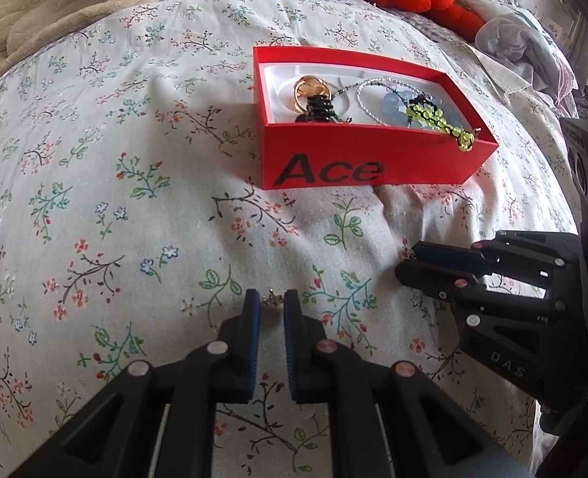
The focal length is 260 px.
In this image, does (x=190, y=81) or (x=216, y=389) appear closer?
(x=216, y=389)

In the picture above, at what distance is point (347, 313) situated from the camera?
0.133 meters

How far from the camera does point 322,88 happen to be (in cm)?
14.4

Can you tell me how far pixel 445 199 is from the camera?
17.0cm

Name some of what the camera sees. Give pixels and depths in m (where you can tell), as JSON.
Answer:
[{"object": "floral bedsheet", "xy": [123, 204], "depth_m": 0.135}, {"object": "cream fleece blanket", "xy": [31, 21]}]

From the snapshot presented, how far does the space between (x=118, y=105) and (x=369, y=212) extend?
0.234 m

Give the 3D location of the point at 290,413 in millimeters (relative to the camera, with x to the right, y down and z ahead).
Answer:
(0, 87, 106)

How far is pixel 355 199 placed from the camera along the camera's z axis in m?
0.168

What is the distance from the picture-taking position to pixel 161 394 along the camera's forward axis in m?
0.059

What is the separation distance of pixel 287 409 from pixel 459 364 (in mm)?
111

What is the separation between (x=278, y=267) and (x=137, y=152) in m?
0.131

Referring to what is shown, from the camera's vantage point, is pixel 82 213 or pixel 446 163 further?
pixel 446 163

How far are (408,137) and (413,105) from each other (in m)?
0.033

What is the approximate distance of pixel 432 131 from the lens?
128 millimetres

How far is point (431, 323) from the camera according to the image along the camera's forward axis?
140 mm

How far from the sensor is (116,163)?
0.146m

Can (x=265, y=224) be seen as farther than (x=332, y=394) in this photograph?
Yes

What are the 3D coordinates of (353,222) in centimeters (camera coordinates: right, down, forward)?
(3.7, -1.0, 15.7)
